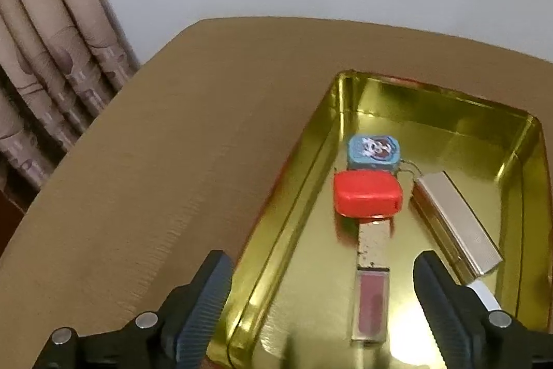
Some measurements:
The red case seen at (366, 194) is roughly 1.8 inches across.
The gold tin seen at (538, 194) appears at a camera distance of 7.3 inches.
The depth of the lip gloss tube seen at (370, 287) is 7.0 inches.
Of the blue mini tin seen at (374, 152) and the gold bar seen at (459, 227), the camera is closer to the gold bar.
